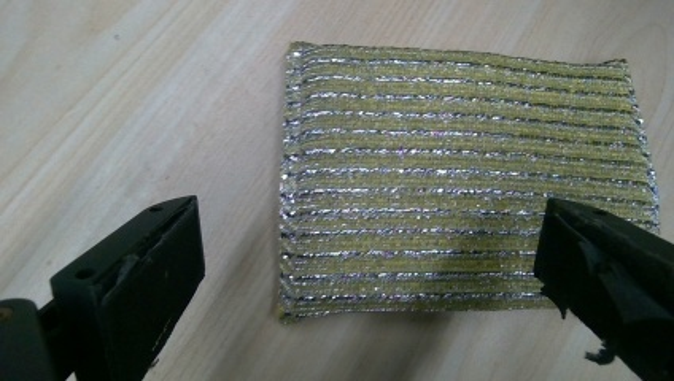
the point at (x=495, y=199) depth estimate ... 120 millimeters.
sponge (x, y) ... (x=464, y=180)
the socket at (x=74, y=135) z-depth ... Can't see any socket.
